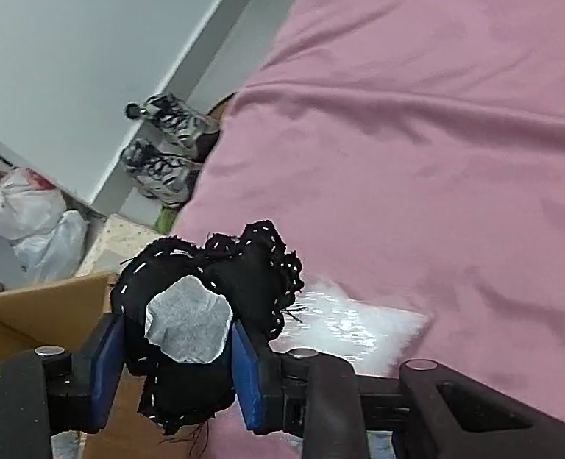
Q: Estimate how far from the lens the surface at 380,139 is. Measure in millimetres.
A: Estimated at 327 millimetres.
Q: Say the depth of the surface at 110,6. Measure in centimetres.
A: That's 121.3 centimetres.
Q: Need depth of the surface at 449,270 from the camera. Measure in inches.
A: Around 10.4 inches.
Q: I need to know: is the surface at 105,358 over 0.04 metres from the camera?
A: yes
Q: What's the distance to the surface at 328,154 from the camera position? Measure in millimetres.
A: Maybe 347 millimetres.
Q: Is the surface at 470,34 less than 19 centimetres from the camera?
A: no
